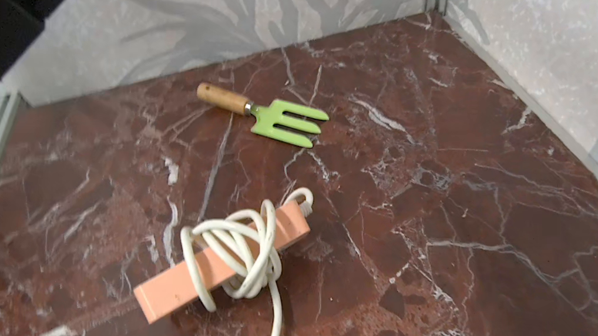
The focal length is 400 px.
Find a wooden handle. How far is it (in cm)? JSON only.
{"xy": [212, 94], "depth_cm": 55.9}
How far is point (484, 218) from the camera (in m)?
0.422
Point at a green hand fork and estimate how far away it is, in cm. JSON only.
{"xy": [274, 121], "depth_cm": 54.0}
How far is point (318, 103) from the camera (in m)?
0.565
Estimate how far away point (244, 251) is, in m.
0.338
